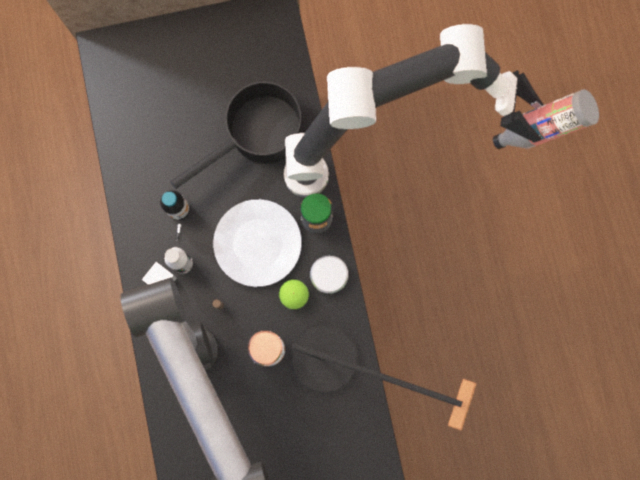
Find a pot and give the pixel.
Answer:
(254,127)

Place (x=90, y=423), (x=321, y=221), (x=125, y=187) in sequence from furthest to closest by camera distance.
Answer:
(x=90, y=423) > (x=125, y=187) > (x=321, y=221)

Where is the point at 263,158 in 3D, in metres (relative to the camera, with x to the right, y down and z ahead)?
(-0.128, -0.185, 2.006)

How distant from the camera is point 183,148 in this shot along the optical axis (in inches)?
81.57

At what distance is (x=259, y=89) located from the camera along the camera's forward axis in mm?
2035

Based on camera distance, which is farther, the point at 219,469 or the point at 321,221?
the point at 321,221

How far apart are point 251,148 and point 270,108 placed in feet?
0.347

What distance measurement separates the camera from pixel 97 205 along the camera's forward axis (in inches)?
118.54

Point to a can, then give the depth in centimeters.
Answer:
(266, 348), 189.1 centimeters

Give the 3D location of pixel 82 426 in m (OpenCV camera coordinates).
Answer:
(-0.778, 0.611, 2.900)

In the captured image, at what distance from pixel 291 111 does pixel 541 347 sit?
133.7 cm

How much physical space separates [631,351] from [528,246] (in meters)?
0.479

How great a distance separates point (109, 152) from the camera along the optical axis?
2072 millimetres

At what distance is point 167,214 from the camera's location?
204.8 cm

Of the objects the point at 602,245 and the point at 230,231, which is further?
the point at 602,245

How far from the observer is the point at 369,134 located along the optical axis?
119.70 inches

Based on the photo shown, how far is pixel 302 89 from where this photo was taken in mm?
2091

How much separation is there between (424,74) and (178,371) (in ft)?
2.264

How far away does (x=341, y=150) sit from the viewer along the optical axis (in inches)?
119.40
